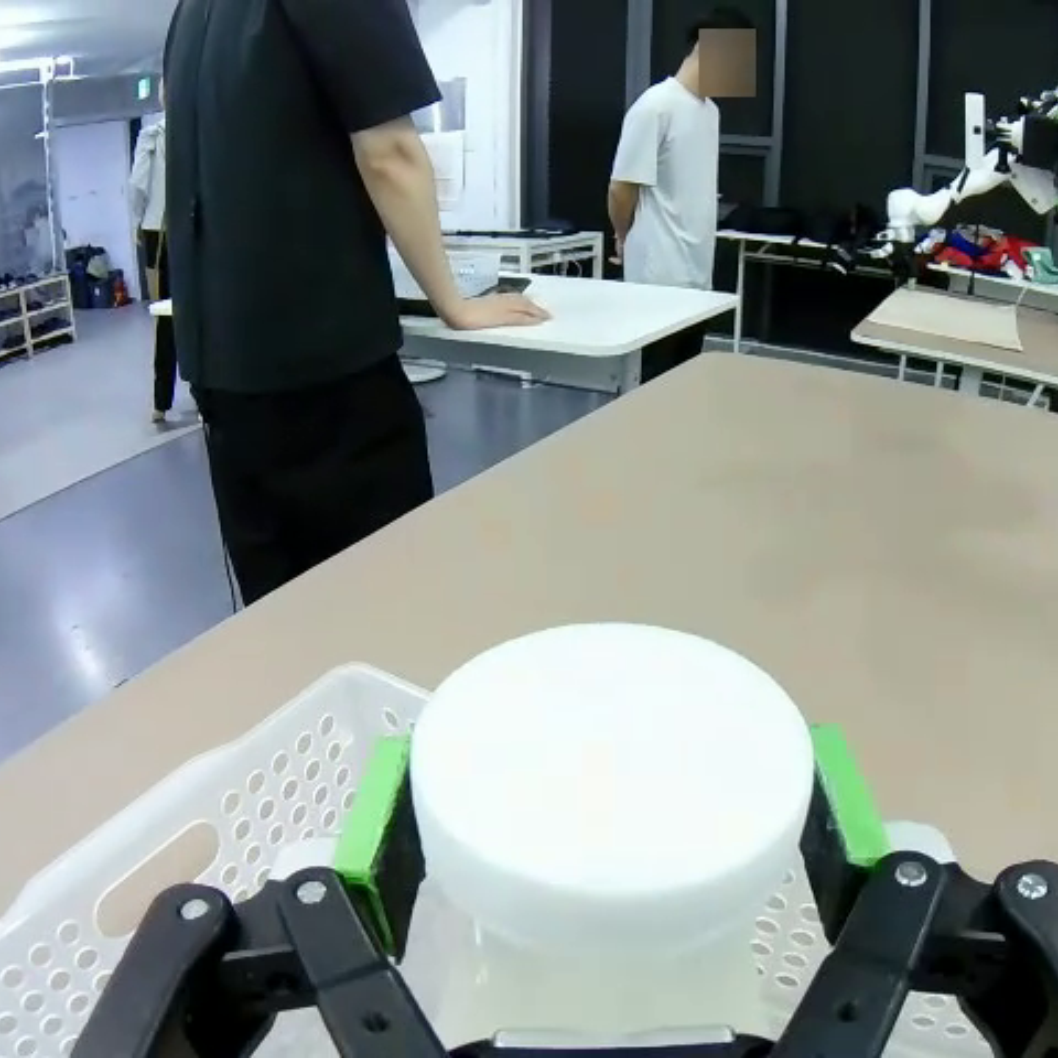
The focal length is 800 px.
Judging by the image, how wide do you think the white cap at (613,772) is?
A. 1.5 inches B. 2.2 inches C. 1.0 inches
B
